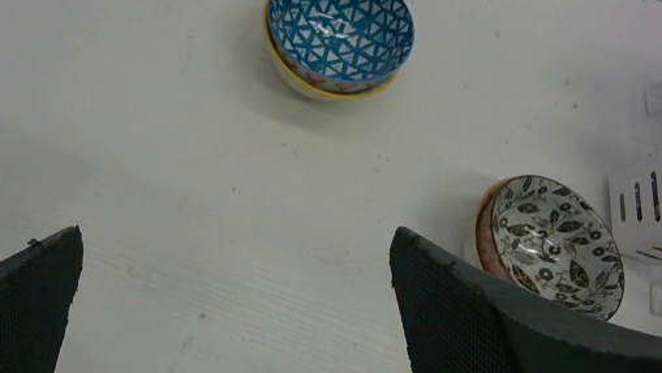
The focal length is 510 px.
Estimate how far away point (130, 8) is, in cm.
43.7
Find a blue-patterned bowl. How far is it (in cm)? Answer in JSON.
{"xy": [339, 29], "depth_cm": 44.8}
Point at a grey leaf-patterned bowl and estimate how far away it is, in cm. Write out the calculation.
Pixel: (553, 245)
Edges: (479, 207), (623, 273)
Size in the image = √((623 − 479)² + (273 − 207)²) = 158 px
Real size ≈ 12.1 cm
Distance from the camera = focal length × real size / size in the image = 510 × 12.1 / 158 = 39.1 cm
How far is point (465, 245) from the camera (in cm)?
42.0
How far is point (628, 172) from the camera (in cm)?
46.8
